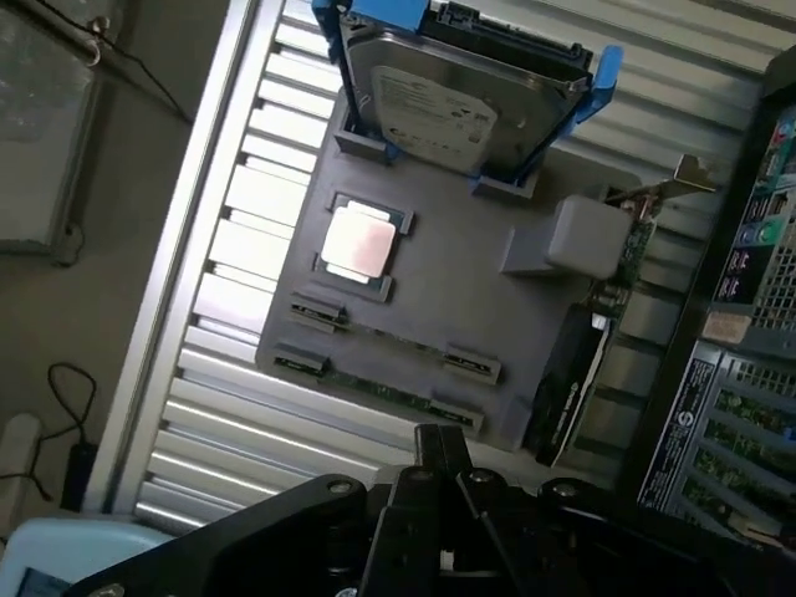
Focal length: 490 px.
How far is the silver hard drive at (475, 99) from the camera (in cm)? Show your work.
True size ~ 10.6 cm
Edge pixels: (347, 71), (569, 120)
Apparent size = sqrt((569 - 347)**2 + (120 - 71)**2) = 227 px
Depth = focal length * true size / apparent size = 490 * 10.6 / 227 = 22.9 cm
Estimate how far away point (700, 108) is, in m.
0.333
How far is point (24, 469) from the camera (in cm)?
121.2
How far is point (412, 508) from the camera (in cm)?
9.4
